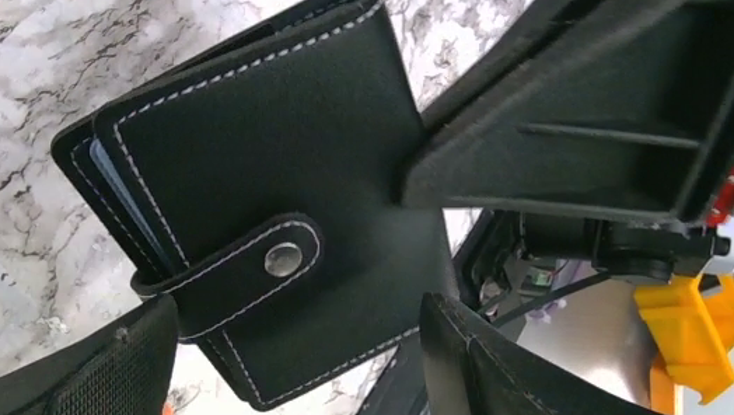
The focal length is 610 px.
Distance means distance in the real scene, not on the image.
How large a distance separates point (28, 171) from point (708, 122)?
21.9 centimetres

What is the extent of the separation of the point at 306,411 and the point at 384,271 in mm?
193

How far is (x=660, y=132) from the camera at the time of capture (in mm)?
167

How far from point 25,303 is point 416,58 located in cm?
28.3

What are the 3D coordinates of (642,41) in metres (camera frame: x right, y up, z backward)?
(0.070, 0.042, -0.161)

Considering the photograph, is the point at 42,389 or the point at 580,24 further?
the point at 580,24

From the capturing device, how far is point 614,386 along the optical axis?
0.76 metres

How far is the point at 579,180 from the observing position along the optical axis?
0.583 feet

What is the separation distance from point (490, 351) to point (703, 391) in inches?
33.51

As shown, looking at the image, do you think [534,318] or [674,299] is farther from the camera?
[674,299]

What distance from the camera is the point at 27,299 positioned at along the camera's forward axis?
21.5 cm

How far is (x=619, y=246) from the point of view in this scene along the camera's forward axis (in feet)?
1.46

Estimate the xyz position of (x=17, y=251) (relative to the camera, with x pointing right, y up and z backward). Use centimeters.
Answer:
(-12.8, -1.6, -21.2)

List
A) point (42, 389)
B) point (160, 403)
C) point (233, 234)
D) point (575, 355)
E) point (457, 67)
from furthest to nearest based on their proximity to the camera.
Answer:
point (575, 355)
point (457, 67)
point (233, 234)
point (160, 403)
point (42, 389)

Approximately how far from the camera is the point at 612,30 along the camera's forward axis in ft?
0.50

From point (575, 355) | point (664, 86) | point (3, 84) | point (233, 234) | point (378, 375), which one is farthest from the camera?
point (575, 355)

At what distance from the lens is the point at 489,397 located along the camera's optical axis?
0.09 metres

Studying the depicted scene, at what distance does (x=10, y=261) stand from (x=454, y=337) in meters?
0.17

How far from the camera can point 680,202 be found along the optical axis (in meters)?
0.17

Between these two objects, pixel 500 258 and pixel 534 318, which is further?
pixel 534 318

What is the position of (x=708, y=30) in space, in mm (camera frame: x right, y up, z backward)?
(86, 44, -159)

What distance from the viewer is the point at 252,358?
0.17 metres
